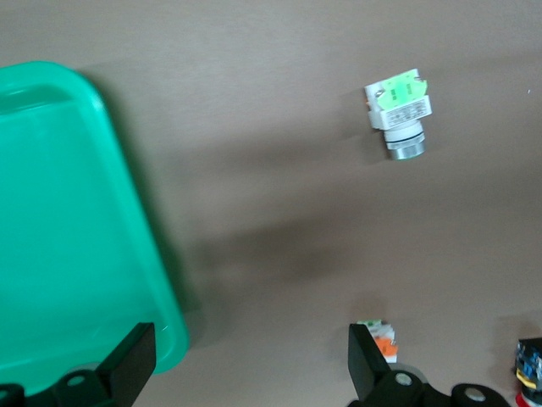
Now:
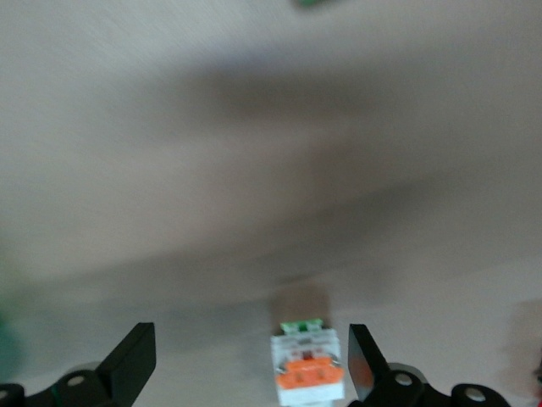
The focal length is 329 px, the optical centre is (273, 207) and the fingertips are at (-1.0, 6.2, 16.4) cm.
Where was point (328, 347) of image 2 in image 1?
[388, 333]
